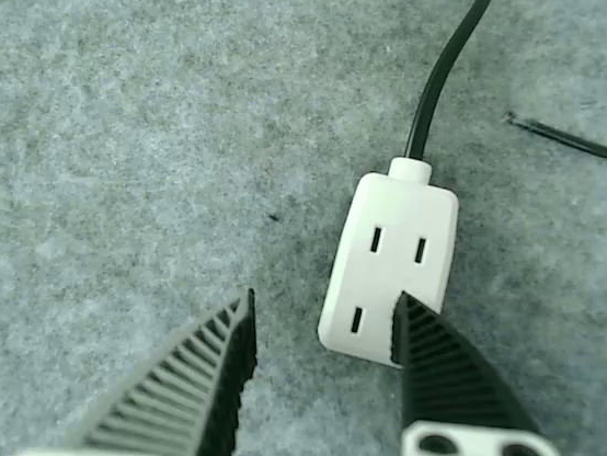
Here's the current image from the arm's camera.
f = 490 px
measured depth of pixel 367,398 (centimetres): 14.6
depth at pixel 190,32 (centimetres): 16.4
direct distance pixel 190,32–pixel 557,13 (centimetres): 11.8
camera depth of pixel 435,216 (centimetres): 12.9
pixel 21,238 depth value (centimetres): 16.2
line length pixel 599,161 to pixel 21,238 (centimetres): 18.2
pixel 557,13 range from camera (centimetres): 15.4
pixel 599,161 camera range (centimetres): 14.8
